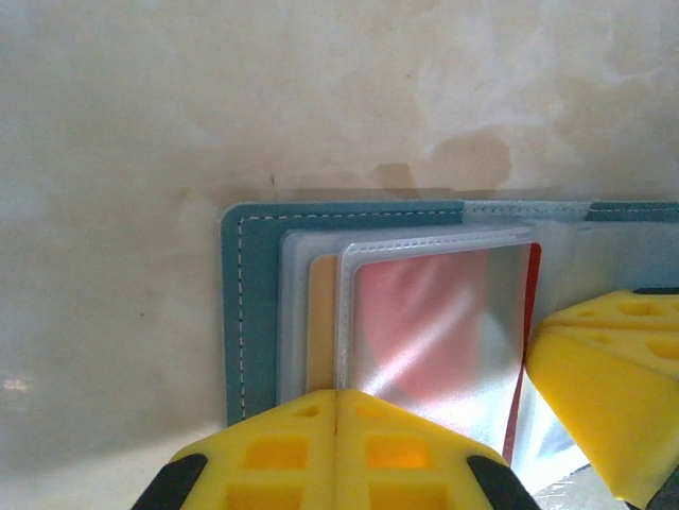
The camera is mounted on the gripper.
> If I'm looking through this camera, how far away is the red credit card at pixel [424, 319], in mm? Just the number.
101
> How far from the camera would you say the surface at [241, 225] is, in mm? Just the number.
85
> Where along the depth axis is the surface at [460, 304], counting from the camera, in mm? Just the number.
105
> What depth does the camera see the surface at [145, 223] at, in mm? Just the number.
78
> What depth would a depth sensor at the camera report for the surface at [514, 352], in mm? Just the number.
119
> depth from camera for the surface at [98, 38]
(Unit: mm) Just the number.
68
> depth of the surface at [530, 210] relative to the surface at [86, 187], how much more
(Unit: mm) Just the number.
41
